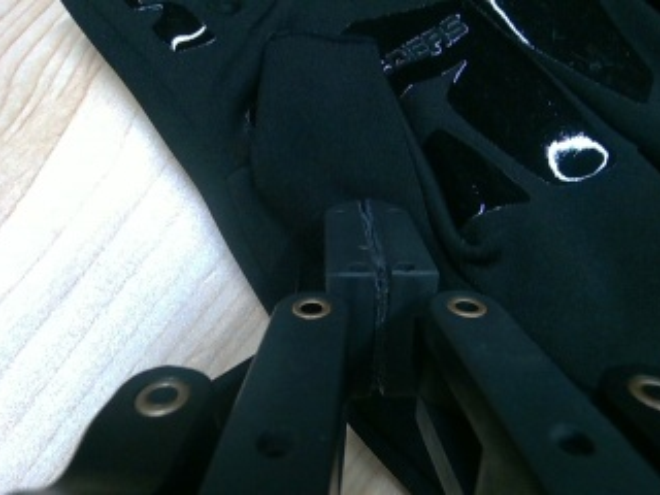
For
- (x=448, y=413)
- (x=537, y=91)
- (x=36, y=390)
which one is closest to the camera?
(x=448, y=413)

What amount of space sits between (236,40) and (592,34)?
11.3 cm

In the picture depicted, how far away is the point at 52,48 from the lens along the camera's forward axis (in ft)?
0.424

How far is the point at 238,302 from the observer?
0.359ft

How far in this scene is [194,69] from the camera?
0.115 m

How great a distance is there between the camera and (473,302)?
0.252ft

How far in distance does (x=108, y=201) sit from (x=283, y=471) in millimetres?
93

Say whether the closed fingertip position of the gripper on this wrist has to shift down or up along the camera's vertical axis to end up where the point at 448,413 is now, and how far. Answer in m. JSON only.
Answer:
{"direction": "down", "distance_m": 0.025}

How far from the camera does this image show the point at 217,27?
12.0cm

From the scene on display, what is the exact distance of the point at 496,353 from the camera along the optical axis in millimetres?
64

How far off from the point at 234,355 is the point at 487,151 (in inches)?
3.30

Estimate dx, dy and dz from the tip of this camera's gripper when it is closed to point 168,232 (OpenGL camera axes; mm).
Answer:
(-52, 6, -3)

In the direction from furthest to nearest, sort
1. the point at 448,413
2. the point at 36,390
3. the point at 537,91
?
the point at 537,91
the point at 36,390
the point at 448,413

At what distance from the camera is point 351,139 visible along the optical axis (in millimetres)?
110

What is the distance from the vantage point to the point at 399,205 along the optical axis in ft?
0.357

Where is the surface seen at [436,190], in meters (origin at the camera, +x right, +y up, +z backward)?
(0.027, 0.014, -0.112)

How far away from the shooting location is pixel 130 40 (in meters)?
0.114

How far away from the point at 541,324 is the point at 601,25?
0.350 feet

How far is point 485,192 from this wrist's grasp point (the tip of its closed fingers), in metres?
0.034

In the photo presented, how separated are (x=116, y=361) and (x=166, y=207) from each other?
0.130 ft

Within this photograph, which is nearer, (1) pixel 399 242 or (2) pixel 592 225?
(1) pixel 399 242

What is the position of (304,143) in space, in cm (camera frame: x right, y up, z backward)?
(-0.6, 2.5, -11.0)

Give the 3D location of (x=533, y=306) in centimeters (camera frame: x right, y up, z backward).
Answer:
(4.8, -1.4, -10.4)

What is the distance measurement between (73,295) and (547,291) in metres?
0.113

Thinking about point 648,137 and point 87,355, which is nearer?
point 87,355

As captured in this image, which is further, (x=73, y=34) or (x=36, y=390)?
(x=73, y=34)

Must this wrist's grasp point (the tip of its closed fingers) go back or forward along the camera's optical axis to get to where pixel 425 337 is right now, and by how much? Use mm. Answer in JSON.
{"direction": "back", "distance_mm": 36}
